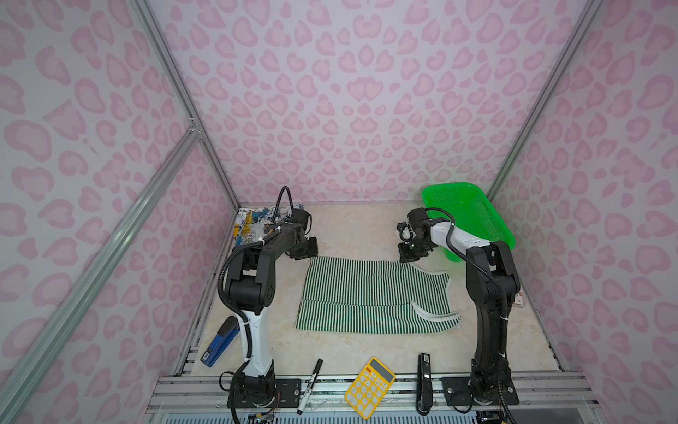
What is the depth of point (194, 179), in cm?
96.4
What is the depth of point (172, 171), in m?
0.790
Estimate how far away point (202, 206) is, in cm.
102.2
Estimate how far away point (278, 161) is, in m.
1.098
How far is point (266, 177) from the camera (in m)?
1.154
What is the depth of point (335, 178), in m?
1.164
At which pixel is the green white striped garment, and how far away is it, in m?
(386, 296), 0.934 m
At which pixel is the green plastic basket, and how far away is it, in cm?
(465, 201), 120.8 cm
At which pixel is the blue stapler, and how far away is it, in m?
(221, 342), 0.804 m
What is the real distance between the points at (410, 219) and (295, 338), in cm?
54.2
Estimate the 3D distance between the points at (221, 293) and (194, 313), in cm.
58.4
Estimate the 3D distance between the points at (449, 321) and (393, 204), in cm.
56.9
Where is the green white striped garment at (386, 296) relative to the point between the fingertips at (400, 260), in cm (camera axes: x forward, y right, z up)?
-7.7, -6.4, -11.6
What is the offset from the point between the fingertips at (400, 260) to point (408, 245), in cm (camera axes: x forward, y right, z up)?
-8.9, 0.8, 6.6
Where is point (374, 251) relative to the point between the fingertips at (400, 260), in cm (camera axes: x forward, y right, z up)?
5.0, -9.6, 3.0
